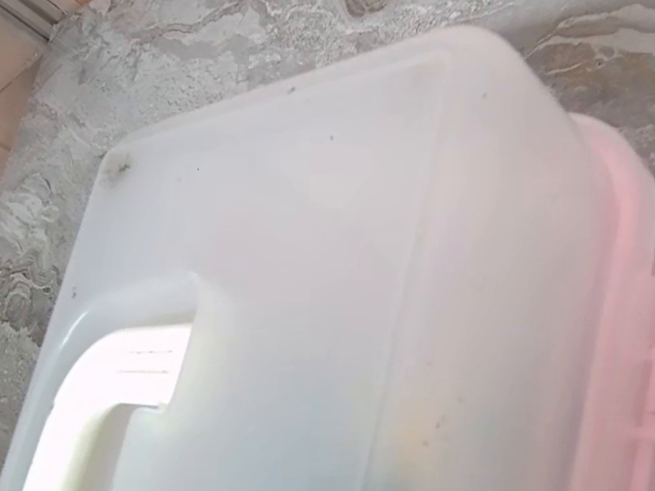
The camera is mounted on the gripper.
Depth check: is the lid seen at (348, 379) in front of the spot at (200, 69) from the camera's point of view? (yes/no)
yes
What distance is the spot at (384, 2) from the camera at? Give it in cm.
36.2 cm
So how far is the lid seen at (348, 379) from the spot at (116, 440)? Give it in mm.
66 mm
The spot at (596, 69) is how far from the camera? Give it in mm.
257 mm
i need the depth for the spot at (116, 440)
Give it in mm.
143 mm
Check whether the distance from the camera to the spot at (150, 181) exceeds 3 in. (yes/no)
yes
